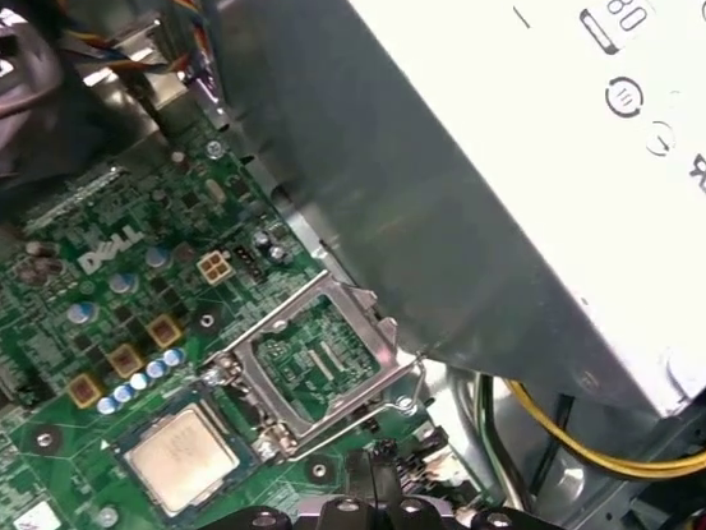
Length of the straight line joining the white label @ x=531, y=151 and the green motherboard @ x=46, y=342?
a: 19.2 cm b: 12.2 cm c: 7.7 cm
a

For this image, determine the depth of the rectangular metal-framed socket @ x=315, y=364.
a: 11.2 cm b: 20.6 cm
b

Tell me how far it is between the small square cpu @ x=180, y=456 and the rectangular metal-framed socket @ x=315, y=364.
a: 6.2 cm b: 3.2 cm
a

Which is farther away in this picture, the white label @ x=531, y=151 or the point at x=141, y=364?
a: the point at x=141, y=364 b: the white label @ x=531, y=151
a

Tell me if the small square cpu @ x=180, y=456 is beyond 31 cm from the camera.
a: Yes b: No
b

What's the distance from my viewpoint to the green motherboard @ x=46, y=342?
a: 19.1 cm b: 39.5 cm
a

Would you say the point at x=350, y=153 sits under 20 cm away from the camera?
a: No b: Yes
b

